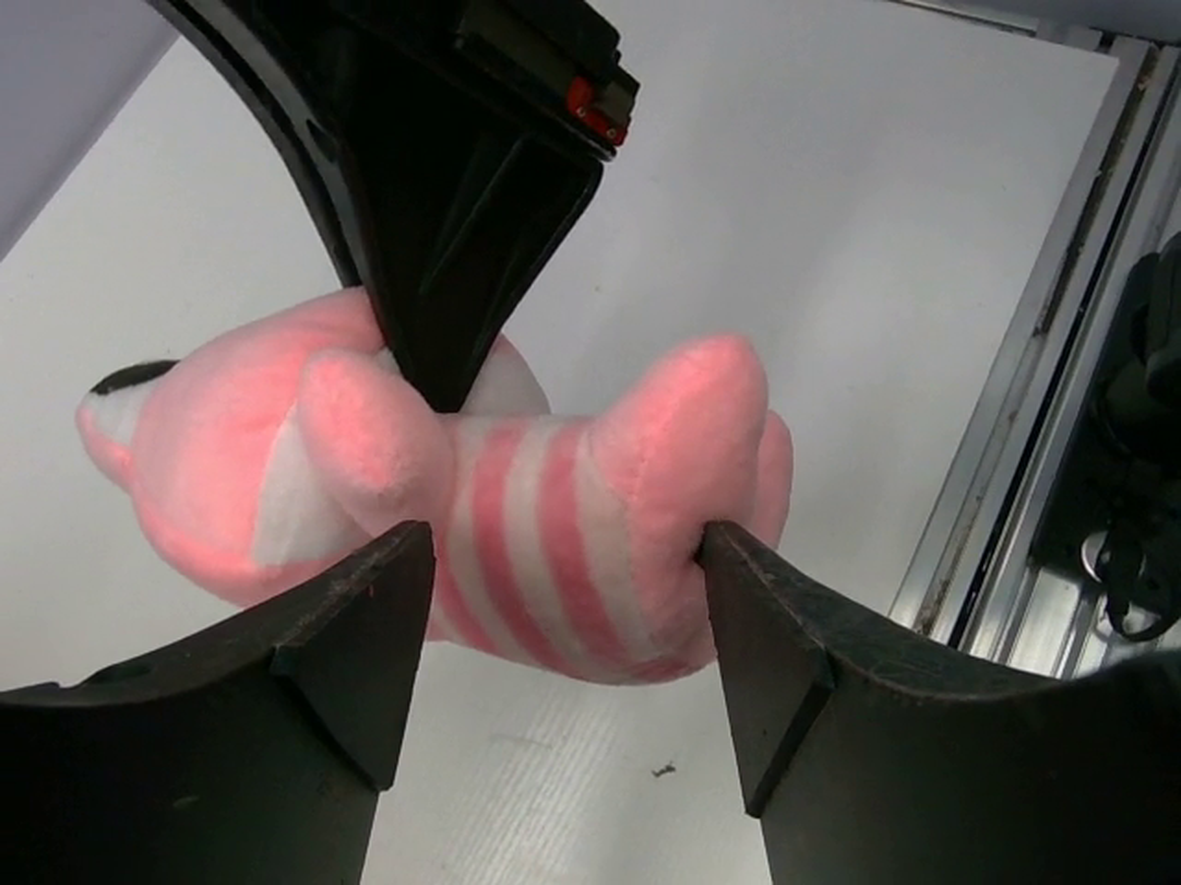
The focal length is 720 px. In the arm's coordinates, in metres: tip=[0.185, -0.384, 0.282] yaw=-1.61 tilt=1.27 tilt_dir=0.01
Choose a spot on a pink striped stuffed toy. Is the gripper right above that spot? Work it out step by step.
Pink striped stuffed toy: at (264, 452)
Spot straight below the gripper: (567, 531)
Gap right in the picture ~ -0.060 m
Gap up in the picture ~ 0.016 m
Picture right, in the arm's axes = (cos(yaw), sin(yaw)) = (cos(-1.61), sin(-1.61)) = (-0.039, -0.999)
Picture up, in the arm's axes = (-sin(yaw), cos(yaw)) = (0.999, -0.039)
Move = gap right * picture right + gap up * picture up = -0.060 * (-0.039, -0.999) + 0.016 * (0.999, -0.039) = (0.018, 0.059) m
New position = tip + move = (0.185, -0.384) + (0.018, 0.059) = (0.203, -0.325) m
Length of the move = sqrt(0.018**2 + 0.059**2) = 0.062 m
Lined up (within 0.02 m)? 0.062 >= 0.02, so no
